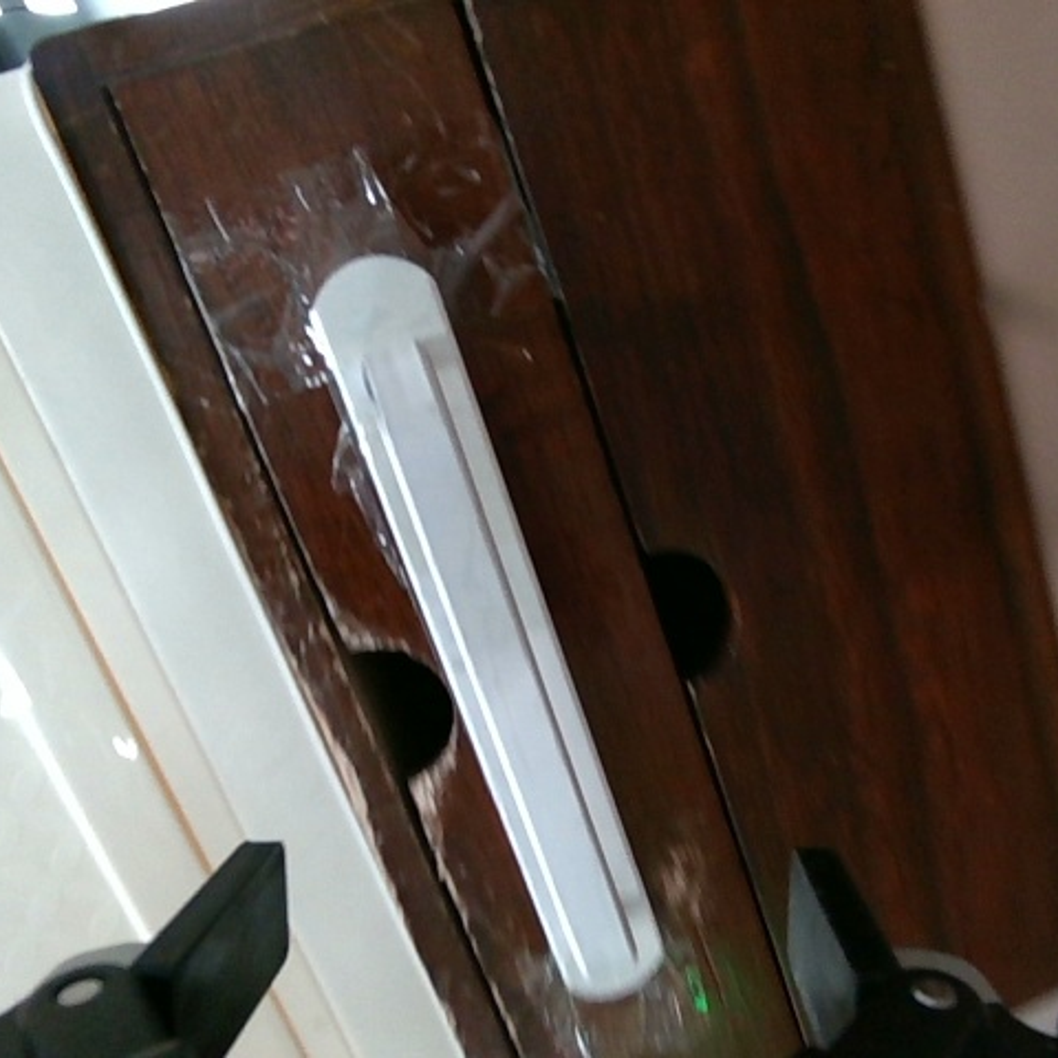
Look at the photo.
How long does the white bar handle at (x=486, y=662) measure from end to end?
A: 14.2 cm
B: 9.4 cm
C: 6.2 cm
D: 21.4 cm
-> D
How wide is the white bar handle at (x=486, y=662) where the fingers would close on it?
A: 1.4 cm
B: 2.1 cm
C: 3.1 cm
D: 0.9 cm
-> C
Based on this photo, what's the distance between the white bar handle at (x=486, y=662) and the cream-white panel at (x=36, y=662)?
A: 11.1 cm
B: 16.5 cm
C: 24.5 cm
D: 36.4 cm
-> A
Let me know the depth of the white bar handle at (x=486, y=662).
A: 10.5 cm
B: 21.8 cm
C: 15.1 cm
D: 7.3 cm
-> B
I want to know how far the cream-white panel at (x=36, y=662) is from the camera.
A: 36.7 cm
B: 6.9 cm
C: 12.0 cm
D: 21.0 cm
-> D
